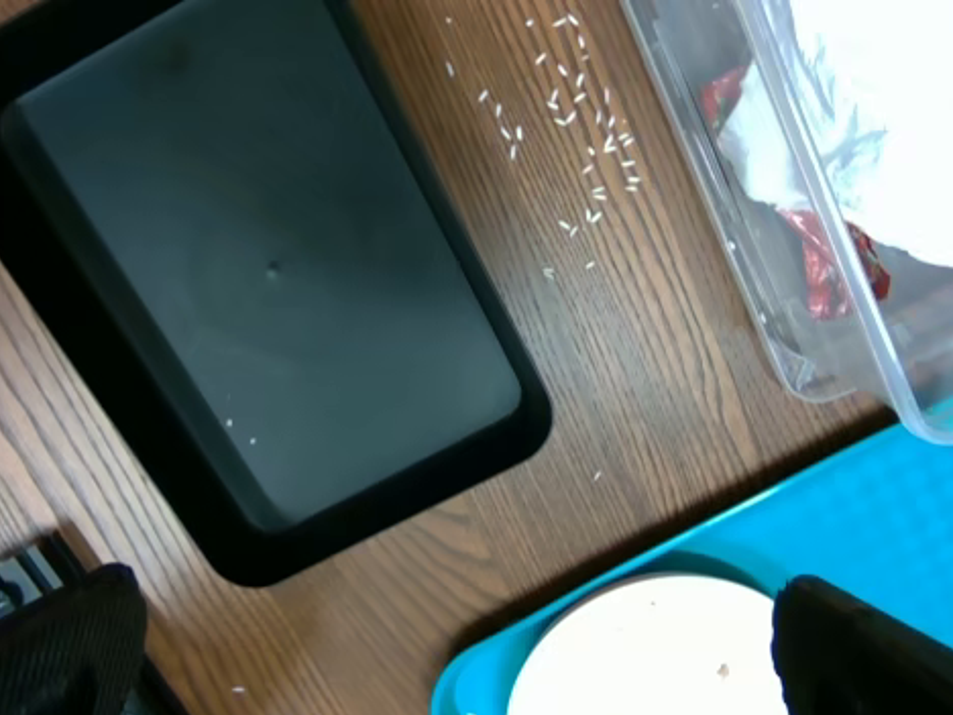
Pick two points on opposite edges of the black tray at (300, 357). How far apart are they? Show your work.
Physical size ≈ 19.1 cm
Opposite edges: (62, 345), (424, 158)
Apparent size = sqrt((424 - 62)^2 + (345 - 158)^2) = 407 px
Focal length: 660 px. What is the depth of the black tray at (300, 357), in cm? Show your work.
Distance = focal length * physical size / apparent size = 660 * 19.1 / 407 = 31.0 cm
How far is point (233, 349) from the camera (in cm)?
33.7
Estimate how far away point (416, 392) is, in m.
0.35
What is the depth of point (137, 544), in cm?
36.2
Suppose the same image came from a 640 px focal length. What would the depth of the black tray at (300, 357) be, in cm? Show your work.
Distance = focal length * physical size / apparent size = 640 * 19.1 / 407 = 30.0 cm
